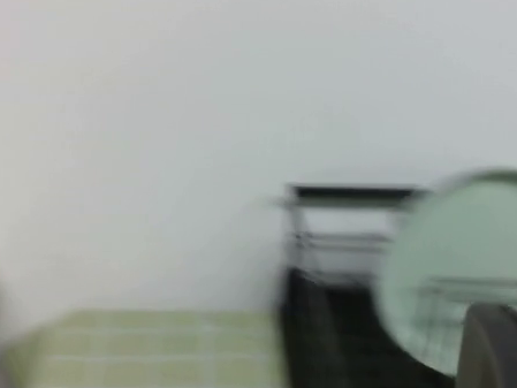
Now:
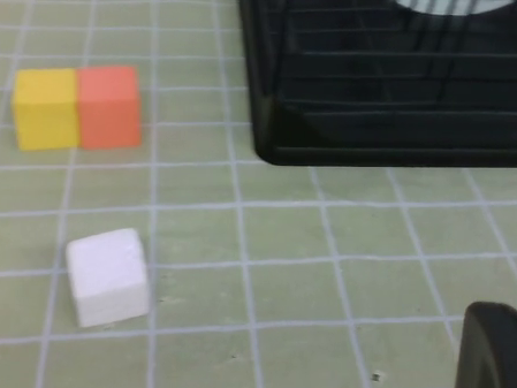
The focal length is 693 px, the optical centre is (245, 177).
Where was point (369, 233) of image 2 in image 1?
out of view
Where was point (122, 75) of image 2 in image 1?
out of view
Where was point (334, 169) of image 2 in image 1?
out of view
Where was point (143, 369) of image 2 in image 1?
out of view
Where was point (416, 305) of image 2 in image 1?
out of view
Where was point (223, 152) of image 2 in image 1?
out of view
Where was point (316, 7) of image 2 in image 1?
[352, 367]
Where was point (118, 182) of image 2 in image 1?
out of view
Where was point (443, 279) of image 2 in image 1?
out of view
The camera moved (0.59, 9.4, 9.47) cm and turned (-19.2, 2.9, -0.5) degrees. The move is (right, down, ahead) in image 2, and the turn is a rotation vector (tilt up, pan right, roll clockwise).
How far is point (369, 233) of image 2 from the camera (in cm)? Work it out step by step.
Match in image 1: out of view, so can't triangulate
Depth by eye ≈ 41.2 cm
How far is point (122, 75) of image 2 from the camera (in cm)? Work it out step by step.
Match in image 1: out of view, so can't triangulate
Depth by eye ≈ 45.3 cm
